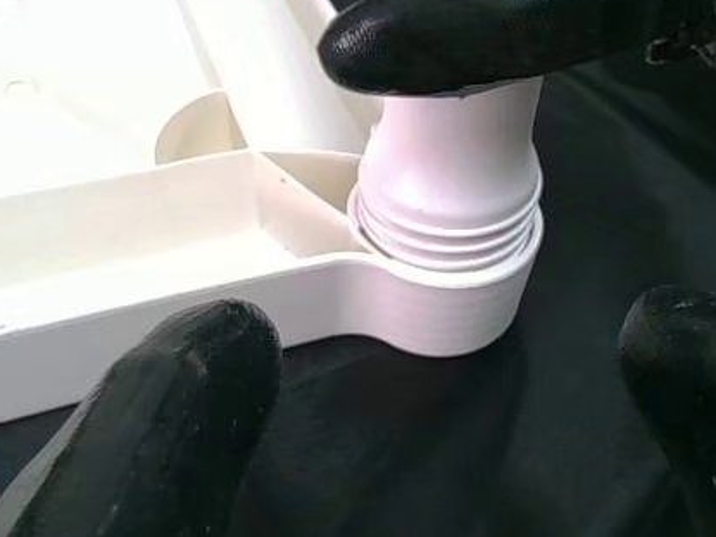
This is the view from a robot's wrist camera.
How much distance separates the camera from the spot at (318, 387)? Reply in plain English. The depth is 18.5 cm.
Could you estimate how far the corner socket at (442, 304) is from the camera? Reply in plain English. Its depth is about 17.2 cm.
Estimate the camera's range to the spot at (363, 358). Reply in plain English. 19.1 cm or so.
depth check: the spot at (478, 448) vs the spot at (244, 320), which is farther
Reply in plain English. The spot at (478, 448) sits farther back.
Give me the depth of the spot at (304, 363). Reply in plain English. Roughly 19.1 cm.
